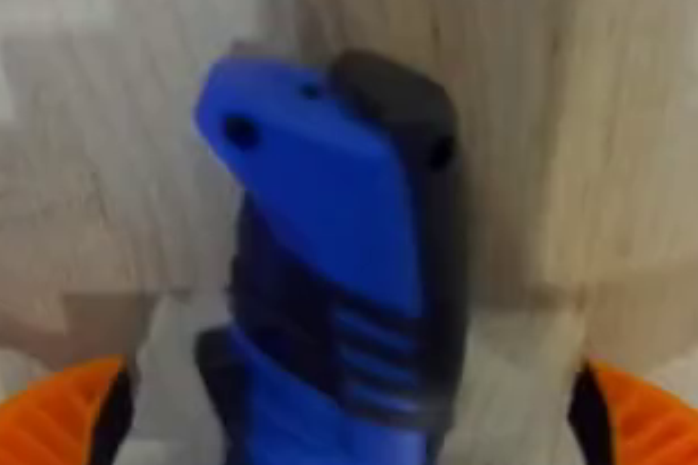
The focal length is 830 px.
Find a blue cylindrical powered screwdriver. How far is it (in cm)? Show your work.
Location: (329, 366)
Opposite edges: (209, 390), (454, 390)
Apparent size = 454 - 209 = 245 px
Actual size ≈ 4.9 cm
Depth = focal length × actual size / apparent size = 830 × 4.9 / 245 = 16.6 cm
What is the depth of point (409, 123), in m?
0.127
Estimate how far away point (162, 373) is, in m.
0.207
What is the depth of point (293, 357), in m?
0.159
